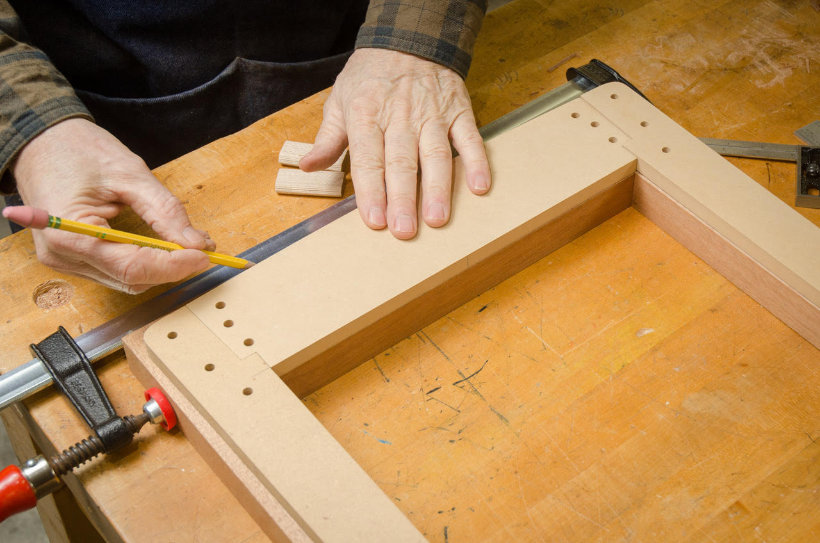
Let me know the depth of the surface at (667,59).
83.7 cm.
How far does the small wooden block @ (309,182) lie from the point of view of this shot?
Somewhere near 71.9 cm.
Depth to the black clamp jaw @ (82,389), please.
It's about 59.0 cm away.
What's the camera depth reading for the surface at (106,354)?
Close to 60.7 cm.
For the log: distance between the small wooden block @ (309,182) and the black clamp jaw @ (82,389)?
About 24.5 cm, straight-line.
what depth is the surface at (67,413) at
It's roughly 59.9 cm from the lens.
